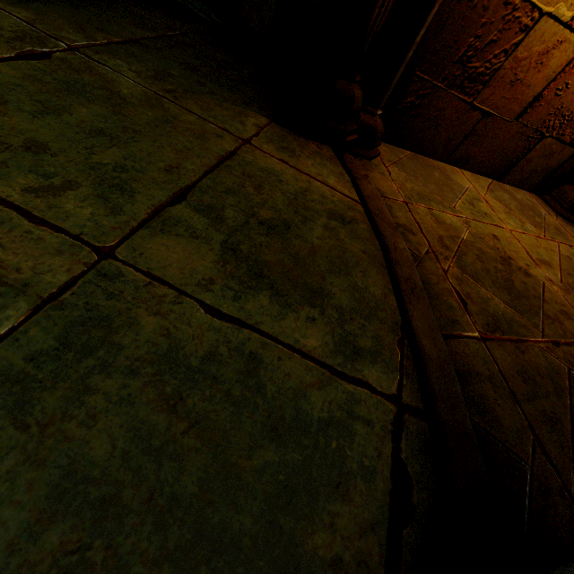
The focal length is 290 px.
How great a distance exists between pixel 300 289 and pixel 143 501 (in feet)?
2.61

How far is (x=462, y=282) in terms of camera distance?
1.73 metres

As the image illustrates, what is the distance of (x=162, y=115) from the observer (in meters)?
1.57

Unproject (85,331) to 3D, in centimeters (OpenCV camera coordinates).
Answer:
(-56, 12, 79)

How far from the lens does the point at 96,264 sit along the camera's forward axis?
3.03ft

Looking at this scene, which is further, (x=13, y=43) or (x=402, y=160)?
(x=402, y=160)

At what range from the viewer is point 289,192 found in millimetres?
1549

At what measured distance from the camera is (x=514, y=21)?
208 cm

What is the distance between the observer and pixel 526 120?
271cm

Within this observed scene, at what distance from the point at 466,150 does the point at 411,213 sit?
59.8 inches

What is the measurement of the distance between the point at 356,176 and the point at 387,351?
1.25m

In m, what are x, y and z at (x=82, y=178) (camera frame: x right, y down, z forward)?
(-0.79, -0.42, 1.11)

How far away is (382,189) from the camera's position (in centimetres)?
211

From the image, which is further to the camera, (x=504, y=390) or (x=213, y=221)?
(x=504, y=390)

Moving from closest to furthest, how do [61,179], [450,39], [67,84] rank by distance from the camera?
[61,179] < [67,84] < [450,39]

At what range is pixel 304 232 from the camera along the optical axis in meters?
1.39

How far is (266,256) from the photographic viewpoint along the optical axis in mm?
1207

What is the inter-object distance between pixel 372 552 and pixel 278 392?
0.45 m

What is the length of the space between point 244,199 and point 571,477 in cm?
181

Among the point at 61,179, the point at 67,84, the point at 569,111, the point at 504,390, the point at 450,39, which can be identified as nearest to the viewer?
the point at 61,179

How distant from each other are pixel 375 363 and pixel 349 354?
0.36ft

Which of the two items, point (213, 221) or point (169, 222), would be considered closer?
point (169, 222)

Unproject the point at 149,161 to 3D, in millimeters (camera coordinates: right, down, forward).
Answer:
(-626, -569, 1305)
